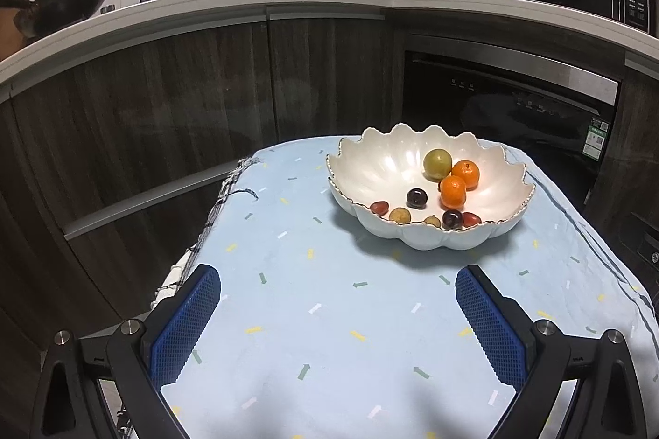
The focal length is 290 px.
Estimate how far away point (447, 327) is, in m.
0.229
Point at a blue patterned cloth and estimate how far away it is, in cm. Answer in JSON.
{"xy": [322, 335], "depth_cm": 23.2}
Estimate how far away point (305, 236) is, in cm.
35.0
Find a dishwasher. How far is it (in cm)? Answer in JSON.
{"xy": [504, 111], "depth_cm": 58.0}
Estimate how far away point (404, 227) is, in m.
0.272
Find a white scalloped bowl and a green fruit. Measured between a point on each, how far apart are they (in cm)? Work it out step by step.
White scalloped bowl: at (379, 165), depth ≈ 46.5 cm
Green fruit: at (438, 163), depth ≈ 42.6 cm
Offset across the image ≈ 8.8 cm
Depth offset = 46.5 - 42.6 = 3.9 cm
Total distance = sqrt(offset across the image^2 + depth offset^2) = sqrt(8.8^2 + 3.9^2) = 9.6 cm
